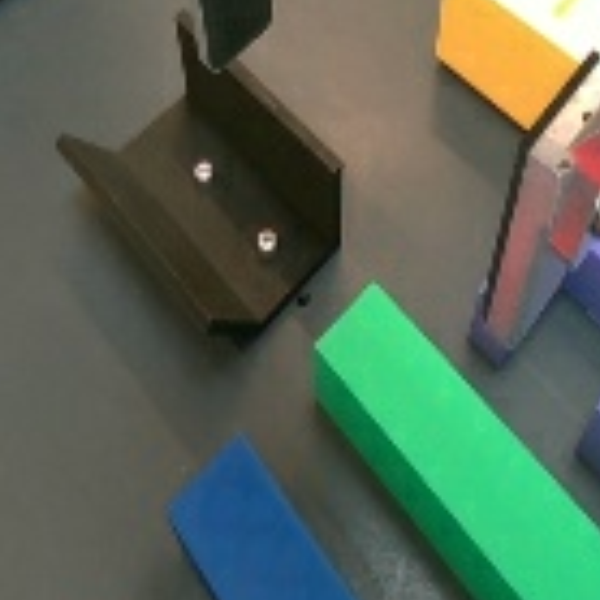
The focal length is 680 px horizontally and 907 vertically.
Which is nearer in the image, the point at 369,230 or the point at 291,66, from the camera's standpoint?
the point at 369,230

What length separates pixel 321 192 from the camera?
327mm

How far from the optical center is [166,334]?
0.336 metres

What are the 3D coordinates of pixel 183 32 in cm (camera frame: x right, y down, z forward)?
(-6.2, -10.8, 36.3)

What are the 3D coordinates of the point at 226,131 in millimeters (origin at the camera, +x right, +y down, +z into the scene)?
(-40, -70, 376)

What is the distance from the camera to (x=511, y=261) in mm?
114

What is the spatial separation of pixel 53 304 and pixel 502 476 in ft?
0.742

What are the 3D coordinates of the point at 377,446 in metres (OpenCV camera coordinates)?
(0.033, 0.046, 0.284)

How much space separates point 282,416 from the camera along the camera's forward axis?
315 millimetres

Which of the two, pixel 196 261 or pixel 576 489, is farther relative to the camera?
pixel 196 261

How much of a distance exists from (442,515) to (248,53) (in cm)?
25.2

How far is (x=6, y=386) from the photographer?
0.327 m

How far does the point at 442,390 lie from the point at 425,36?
0.689 ft

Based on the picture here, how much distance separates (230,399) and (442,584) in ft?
0.374

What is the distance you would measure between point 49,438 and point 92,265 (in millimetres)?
74

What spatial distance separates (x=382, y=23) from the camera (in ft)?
1.399

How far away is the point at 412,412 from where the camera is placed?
0.274 meters

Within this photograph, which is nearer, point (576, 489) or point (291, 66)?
point (576, 489)

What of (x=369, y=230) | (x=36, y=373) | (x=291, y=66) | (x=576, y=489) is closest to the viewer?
(x=576, y=489)

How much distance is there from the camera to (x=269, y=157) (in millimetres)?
351

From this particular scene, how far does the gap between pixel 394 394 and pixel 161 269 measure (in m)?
0.113

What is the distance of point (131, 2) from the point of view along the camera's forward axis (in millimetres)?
441

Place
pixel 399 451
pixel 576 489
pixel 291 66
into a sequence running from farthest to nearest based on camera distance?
pixel 291 66
pixel 576 489
pixel 399 451
